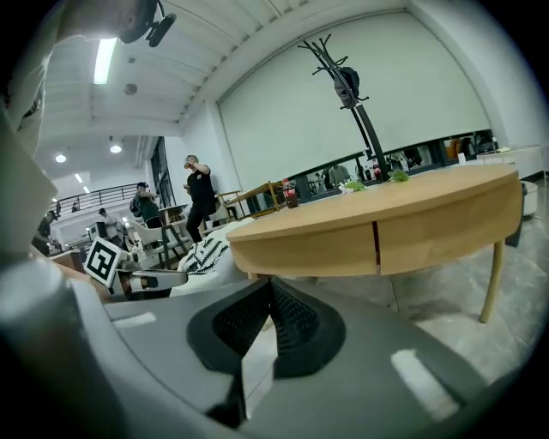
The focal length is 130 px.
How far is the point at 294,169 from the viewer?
4.907 ft

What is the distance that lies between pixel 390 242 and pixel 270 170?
1631 millimetres

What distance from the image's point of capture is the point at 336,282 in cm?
60.6

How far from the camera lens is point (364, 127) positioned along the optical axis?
0.982 m

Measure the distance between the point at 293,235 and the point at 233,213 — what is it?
1414 mm

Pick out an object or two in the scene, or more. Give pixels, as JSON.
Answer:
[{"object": "drawer", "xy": [445, 230]}]

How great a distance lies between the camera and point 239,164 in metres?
1.926

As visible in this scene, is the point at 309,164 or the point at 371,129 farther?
the point at 309,164

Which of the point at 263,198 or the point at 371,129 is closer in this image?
the point at 371,129

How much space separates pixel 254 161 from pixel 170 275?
5.927 feet

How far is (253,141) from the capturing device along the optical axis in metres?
1.705

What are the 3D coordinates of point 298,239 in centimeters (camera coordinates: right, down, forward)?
(6.0, 5.6, 27.4)

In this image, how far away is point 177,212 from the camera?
2.313 meters

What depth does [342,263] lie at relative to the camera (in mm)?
241

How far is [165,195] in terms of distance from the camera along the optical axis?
4.562 metres

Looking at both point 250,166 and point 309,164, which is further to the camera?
point 250,166

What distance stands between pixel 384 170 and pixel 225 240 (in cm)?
127.5

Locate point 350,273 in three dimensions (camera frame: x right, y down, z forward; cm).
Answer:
(16.8, 12.8, 23.7)
